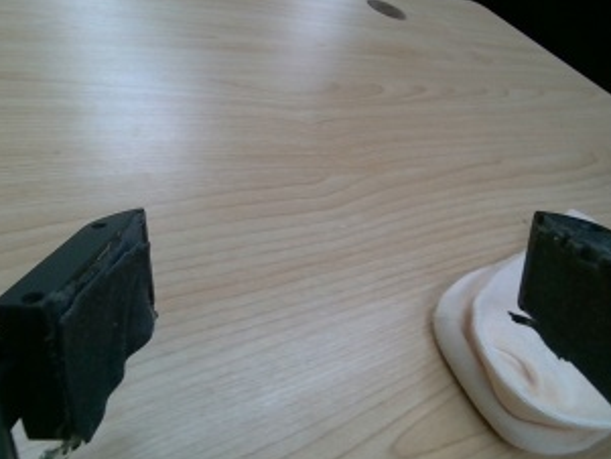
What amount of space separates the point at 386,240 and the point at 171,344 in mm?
117

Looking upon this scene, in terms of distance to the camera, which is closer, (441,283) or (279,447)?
(279,447)

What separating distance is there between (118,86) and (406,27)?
0.349m

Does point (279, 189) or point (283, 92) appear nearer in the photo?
point (279, 189)

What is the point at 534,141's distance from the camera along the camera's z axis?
0.371 meters

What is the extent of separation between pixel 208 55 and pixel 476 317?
0.754ft

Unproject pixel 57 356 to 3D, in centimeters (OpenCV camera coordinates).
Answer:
(-3.6, 1.8, 6.3)

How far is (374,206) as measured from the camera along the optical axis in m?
0.237

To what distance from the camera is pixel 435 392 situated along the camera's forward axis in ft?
0.555

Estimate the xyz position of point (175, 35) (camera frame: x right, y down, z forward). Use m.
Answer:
(-0.088, -0.132, 0.294)

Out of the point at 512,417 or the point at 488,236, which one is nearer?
the point at 512,417

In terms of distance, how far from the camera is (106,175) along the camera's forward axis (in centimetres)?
18.9

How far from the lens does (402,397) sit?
0.535 feet

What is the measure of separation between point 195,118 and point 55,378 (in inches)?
7.67

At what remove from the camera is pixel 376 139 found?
0.943 feet

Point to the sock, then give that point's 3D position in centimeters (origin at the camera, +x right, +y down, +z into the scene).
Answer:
[514,370], at (7.9, 5.3, 16.8)

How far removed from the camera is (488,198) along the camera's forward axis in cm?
28.2

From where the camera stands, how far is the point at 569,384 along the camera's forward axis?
17.2 centimetres
